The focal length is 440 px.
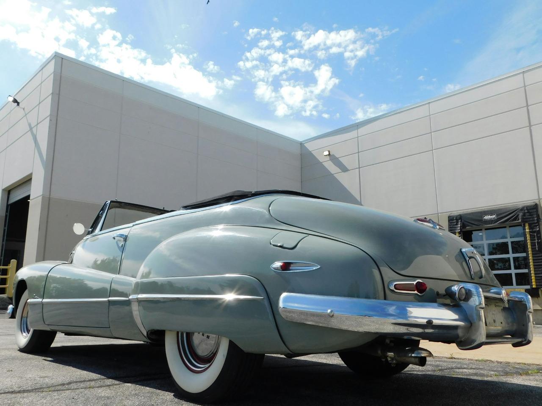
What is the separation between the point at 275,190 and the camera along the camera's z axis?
3.15 m

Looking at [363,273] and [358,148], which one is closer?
[363,273]

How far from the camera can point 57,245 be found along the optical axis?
548 inches

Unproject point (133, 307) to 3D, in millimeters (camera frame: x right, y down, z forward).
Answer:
(-941, 718, 3033)

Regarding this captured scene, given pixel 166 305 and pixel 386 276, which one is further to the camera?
pixel 166 305

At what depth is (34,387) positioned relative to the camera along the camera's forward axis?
2924mm

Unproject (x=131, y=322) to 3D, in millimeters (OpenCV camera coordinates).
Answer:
(-968, 833, 3074)

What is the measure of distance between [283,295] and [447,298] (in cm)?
83

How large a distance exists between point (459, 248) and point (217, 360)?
5.10 ft

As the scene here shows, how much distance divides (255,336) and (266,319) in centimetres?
11

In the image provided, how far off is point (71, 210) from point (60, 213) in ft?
1.19

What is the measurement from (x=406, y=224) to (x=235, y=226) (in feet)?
3.32

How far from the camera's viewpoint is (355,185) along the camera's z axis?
62.3 feet

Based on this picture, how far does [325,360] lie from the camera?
4.57 m

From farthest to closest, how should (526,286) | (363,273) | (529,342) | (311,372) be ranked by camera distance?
(526,286)
(311,372)
(529,342)
(363,273)

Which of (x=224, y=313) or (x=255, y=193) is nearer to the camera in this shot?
(x=224, y=313)

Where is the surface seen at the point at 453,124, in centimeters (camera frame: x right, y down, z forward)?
(662, -283, 1605)

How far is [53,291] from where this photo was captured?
3975mm

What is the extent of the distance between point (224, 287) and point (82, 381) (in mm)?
1481

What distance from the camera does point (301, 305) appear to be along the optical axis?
2184 mm

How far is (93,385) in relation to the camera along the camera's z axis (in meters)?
3.00

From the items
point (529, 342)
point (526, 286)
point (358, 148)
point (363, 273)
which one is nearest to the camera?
point (363, 273)

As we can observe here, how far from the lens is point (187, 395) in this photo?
2590mm
